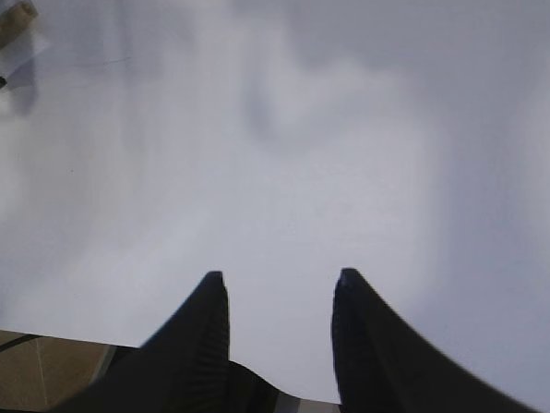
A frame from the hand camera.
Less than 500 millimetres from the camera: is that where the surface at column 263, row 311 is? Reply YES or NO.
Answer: YES
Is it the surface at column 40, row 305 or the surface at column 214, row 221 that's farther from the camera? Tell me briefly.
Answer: I'd go with the surface at column 40, row 305.
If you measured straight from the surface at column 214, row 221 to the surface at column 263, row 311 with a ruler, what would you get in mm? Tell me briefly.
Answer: It comes to 74 millimetres.
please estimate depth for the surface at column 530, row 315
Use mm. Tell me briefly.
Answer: Close to 285 millimetres.
